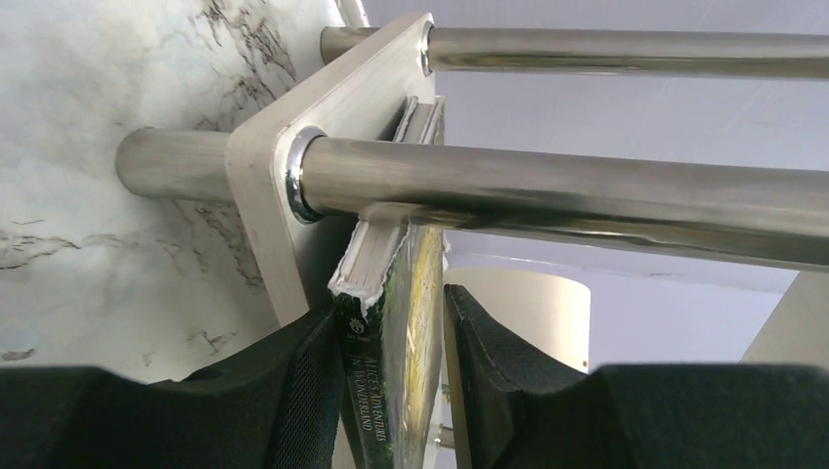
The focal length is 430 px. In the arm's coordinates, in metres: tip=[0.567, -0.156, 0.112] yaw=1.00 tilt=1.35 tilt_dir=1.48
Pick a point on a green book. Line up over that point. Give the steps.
Green book: at (387, 280)
Spot straight below the gripper: (397, 292)
Offset right in the image ≈ -0.026 m
Offset up in the image ≈ 0.019 m
Image right, in the arm's axes = (cos(yaw), sin(yaw)) = (cos(1.00), sin(1.00)) = (0.540, 0.841)
Image up, in the arm's axes = (-sin(yaw), cos(yaw)) = (-0.841, 0.540)
Move = offset right × image right + offset up × image up = -0.026 × (0.540, 0.841) + 0.019 × (-0.841, 0.540) = (-0.030, -0.012) m
Goal = tip + move = (0.567, -0.156) + (-0.030, -0.012) = (0.537, -0.168) m
Distance to move = √((-0.030)² + (-0.012)²) = 0.032 m
Lined up to begin with (within 0.02 m)? 0.032 ≥ 0.02, so no
